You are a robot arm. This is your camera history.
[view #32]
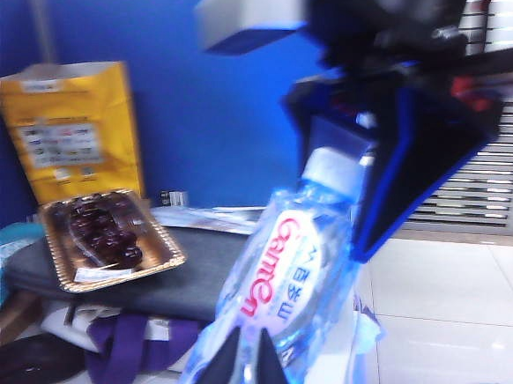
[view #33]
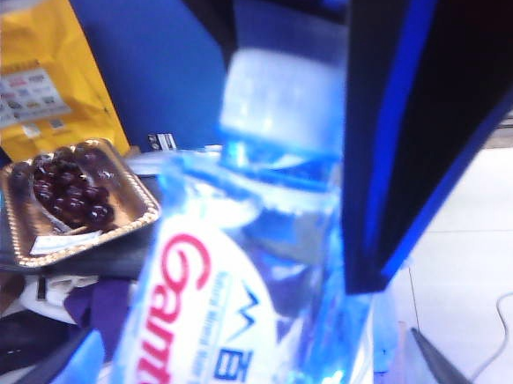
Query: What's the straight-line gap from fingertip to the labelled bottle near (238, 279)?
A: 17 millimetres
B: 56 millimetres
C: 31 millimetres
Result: C: 31 millimetres
